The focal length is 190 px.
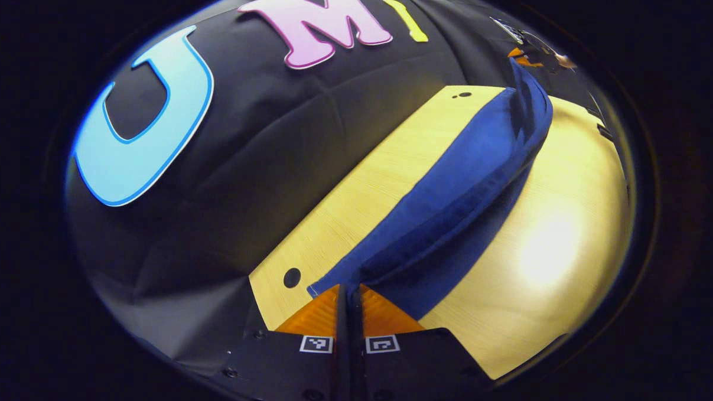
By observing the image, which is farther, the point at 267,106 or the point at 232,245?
the point at 232,245

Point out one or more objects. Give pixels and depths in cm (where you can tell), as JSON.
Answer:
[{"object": "jeans", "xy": [445, 204], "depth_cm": 30.2}, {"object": "black cloth wall", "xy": [220, 163], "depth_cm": 26.3}, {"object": "pale wooden counter", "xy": [540, 270]}]

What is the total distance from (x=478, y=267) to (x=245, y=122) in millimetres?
445

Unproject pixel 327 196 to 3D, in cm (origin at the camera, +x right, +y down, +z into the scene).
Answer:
(-7.7, -1.3, 49.7)

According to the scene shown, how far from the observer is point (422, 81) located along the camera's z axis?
52.1 centimetres

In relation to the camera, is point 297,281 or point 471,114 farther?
point 471,114

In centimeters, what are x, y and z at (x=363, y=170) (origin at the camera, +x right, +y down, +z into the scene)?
(1.9, -9.0, 50.2)

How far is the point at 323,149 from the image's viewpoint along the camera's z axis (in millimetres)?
414

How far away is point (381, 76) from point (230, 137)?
40.8 centimetres

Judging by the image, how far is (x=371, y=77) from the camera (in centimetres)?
38.2

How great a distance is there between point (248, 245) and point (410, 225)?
373 mm

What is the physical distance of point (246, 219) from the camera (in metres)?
0.36

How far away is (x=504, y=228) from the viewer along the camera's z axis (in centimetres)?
22.0

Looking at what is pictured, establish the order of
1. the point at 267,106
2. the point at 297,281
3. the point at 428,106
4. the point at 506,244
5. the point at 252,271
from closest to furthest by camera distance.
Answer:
the point at 506,244 → the point at 267,106 → the point at 297,281 → the point at 252,271 → the point at 428,106

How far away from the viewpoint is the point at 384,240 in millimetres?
315

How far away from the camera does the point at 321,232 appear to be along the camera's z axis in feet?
1.36

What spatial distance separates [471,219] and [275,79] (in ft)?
1.41

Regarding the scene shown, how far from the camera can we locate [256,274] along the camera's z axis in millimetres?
415
